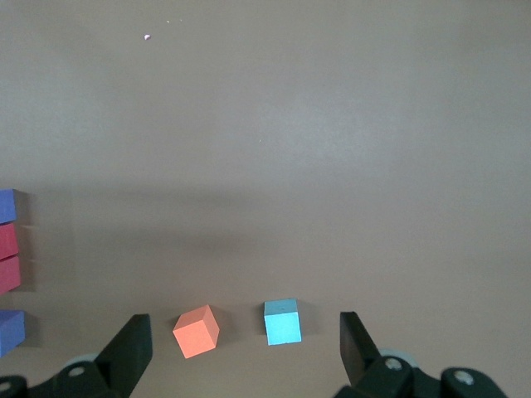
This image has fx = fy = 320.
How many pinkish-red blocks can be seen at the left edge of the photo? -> There are two pinkish-red blocks at the left edge.
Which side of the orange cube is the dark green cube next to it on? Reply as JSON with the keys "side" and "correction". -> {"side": "right", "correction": "The cube next to the orange one is light blue, not dark green."}
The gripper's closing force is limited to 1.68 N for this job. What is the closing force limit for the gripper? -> 1.68 N
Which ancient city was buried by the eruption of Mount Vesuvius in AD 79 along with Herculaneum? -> Pompeii was buried by that eruption.
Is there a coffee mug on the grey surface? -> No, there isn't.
Can you tell how far the light-blue cube at x=282, y=320 is from the camera? -> 22.7 inches
